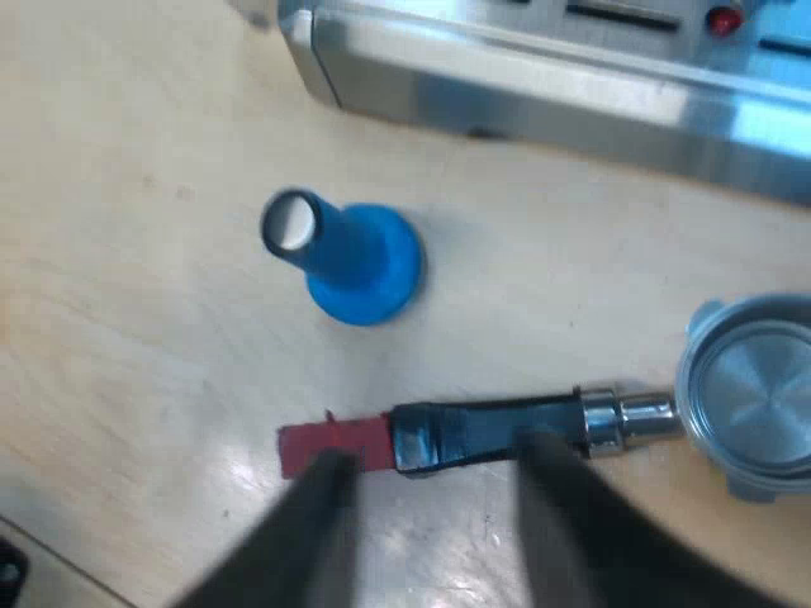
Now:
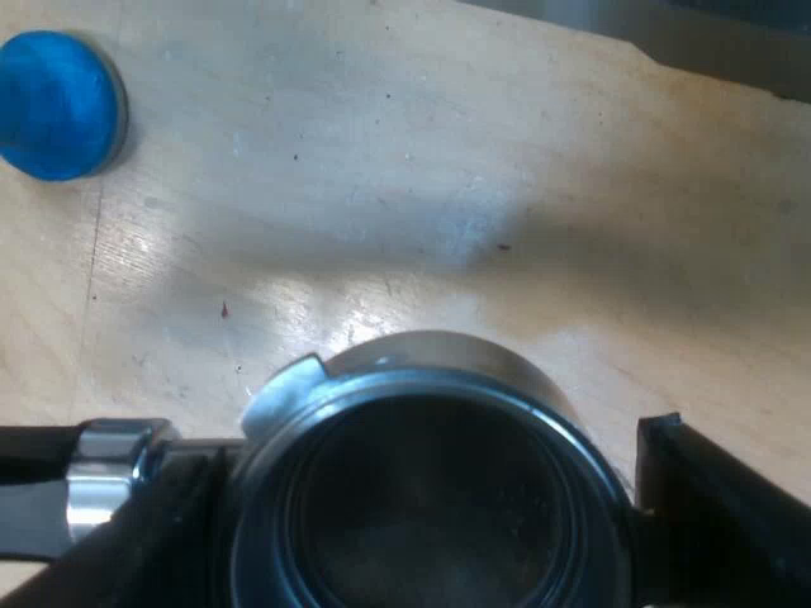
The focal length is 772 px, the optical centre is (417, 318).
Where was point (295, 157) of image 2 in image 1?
[570, 328]
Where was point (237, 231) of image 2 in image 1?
[504, 387]
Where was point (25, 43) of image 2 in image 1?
[362, 213]
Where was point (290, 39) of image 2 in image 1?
[581, 232]
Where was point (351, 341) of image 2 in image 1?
hidden
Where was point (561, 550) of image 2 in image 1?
out of view
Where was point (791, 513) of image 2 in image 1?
on the gripper
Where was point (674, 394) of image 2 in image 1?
out of view
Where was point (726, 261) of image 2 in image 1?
out of view
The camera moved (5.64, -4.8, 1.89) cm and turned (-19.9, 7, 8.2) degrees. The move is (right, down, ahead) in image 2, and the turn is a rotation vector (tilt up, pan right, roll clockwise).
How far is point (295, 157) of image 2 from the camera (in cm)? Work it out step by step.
Match in image 1: (570, 328)
Lens distortion: small
Corrected for the turn = (570, 328) rotated by (19.9, -7, -8.2) degrees = (460, 36)
Disparity in x = 460 - 295 = 165 px
Pixels from centre = 460 - 417 = 43 px
Depth = (focal length * move right - pixels from centre * move ahead) / disparity = (772 * 5.64 - 43 * 1.89) / 165 = (4354.08 - 81.27) / 165 = 4272.81 / 165 = 25.9 cm
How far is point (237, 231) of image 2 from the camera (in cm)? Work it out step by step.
Match in image 1: (504, 387)
Lens distortion: small
Corrected for the turn = (504, 387) rotated by (19.9, -7, -8.2) degrees = (399, 108)
Disparity in x = 399 - 237 = 162 px
Pixels from centre = 399 - 417 = -18 px
Depth = (focal length * move right - pixels from centre * move ahead) / disparity = (772 * 5.64 - (-18) * 1.89) / 162 = (4354.08 - (-34.02)) / 162 = 4388.1 / 162 = 27.1 cm
